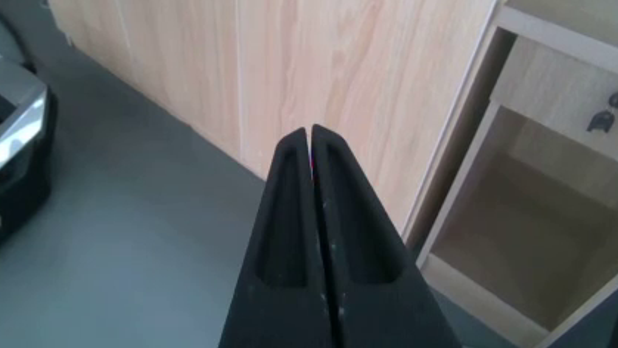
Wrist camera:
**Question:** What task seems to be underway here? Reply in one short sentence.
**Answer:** The gripper is pointed toward some wooden furniture, but no clear task can be made out.

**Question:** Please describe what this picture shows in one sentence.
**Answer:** A black two-fingered gripper reaches in front of light wooden panels and an open wooden compartment, with a grey floor below and a dark, shiny object at the left edge.

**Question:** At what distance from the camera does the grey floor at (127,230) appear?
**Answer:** About 95.8 cm

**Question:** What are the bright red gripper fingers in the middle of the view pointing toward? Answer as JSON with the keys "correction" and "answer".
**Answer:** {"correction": "The gripper fingers are black, not bright red.", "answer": "They point toward a light wooden panel."}

